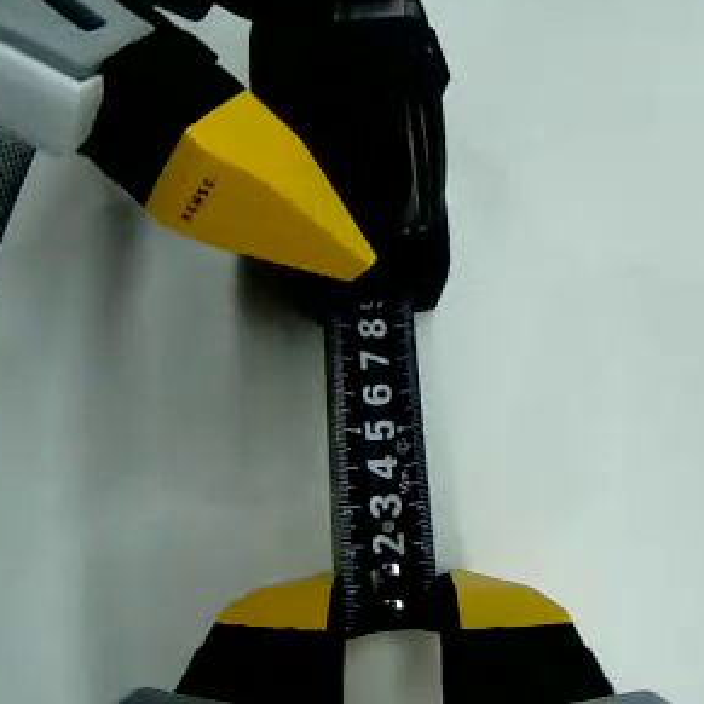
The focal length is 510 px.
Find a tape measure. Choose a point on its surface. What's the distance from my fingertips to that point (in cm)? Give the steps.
Where the fingertips would meet: pixel (414, 568), depth ≈ 12.5 cm
Tape measure: pixel (381, 509), depth ≈ 11.7 cm
Ahead = object depth - fingertip depth = 11.7 - 12.5 = -0.8 cm
Right of the fingertips ≈ -0.8 cm
Down from the fingertips ≈ -2.0 cm
Distance = √(ahead² + right² + down²) = √((-0.8)² + (-0.8)² + (-2.0)²) = 2.3 cm
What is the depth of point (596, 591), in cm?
12.0
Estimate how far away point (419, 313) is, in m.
0.157
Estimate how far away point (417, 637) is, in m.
0.118
